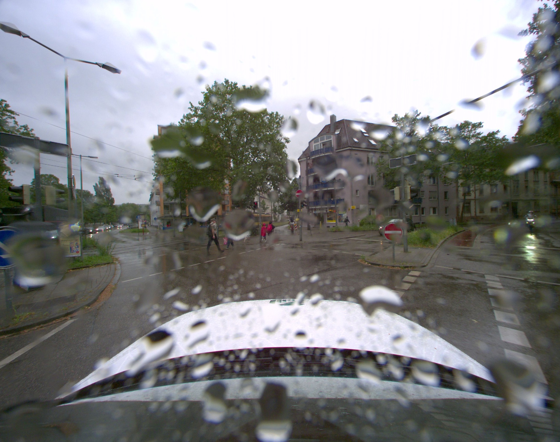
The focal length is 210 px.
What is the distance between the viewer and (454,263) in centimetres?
665

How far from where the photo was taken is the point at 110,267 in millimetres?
8173

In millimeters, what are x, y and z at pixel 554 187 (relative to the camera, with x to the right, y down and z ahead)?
(63982, -7673, 49608)

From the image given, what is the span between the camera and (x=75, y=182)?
8944 mm

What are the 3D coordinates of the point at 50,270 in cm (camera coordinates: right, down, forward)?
(-414, 88, 371)

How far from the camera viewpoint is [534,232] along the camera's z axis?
19.2 m

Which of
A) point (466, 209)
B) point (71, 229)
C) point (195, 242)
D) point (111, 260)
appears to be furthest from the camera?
point (466, 209)

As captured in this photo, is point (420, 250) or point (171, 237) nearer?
point (420, 250)

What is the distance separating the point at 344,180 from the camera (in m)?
32.2

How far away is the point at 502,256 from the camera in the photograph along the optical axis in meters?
7.71

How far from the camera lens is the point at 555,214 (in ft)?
162

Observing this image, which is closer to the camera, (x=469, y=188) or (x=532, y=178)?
(x=469, y=188)

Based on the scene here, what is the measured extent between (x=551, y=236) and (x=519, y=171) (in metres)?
48.1

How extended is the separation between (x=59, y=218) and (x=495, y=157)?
44219 mm

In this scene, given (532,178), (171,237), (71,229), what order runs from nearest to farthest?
(71,229)
(171,237)
(532,178)

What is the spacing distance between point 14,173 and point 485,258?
128 feet

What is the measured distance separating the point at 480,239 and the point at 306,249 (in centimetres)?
1086

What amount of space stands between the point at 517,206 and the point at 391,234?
6060 cm

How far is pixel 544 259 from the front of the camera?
23.1ft

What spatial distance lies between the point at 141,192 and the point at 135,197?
3.47 feet

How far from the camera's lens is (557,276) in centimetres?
519

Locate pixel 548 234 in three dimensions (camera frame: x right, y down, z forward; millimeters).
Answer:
(18453, 1035, 14611)
